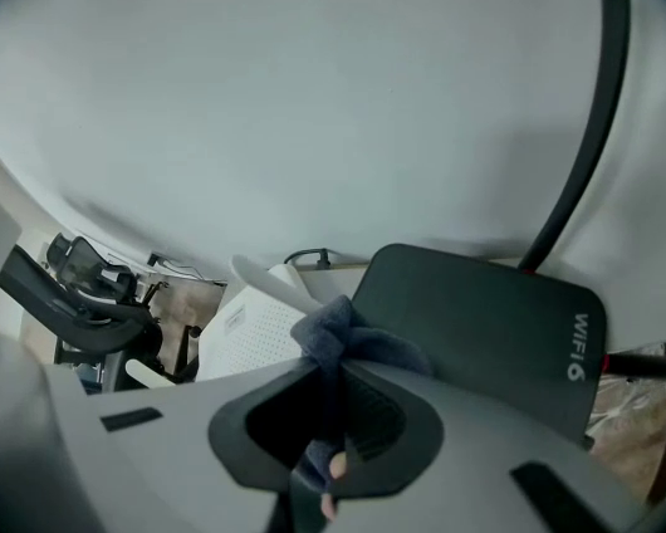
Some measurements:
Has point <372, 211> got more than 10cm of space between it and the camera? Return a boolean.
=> True
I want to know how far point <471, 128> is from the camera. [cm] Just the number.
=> 9.3
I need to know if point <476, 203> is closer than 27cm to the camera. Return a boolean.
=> True
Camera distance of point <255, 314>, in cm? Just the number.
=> 19.5
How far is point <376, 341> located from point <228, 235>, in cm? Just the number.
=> 32.6
